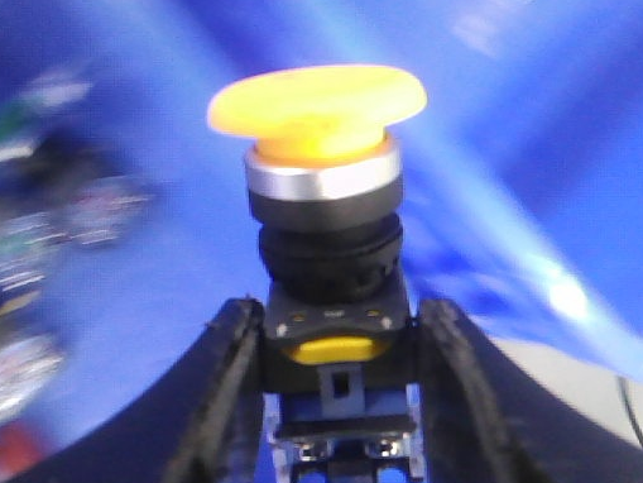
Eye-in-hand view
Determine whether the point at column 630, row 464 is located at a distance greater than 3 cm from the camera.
Yes
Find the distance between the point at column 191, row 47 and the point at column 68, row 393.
19.8 cm
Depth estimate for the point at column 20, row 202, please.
27.9 cm
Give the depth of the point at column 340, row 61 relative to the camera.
20.2 cm
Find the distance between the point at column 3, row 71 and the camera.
29.0 cm
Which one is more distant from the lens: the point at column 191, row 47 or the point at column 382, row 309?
The point at column 191, row 47
